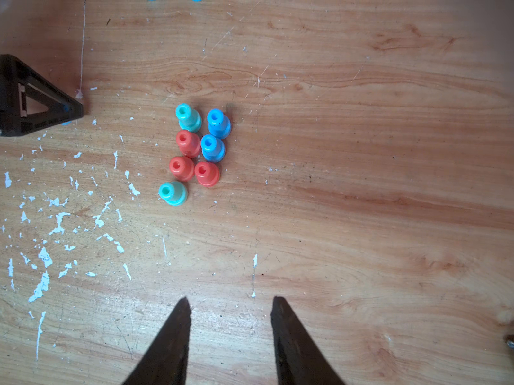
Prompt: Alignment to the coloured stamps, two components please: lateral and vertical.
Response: left 0.044m and up 0.014m

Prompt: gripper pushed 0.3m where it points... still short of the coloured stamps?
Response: no

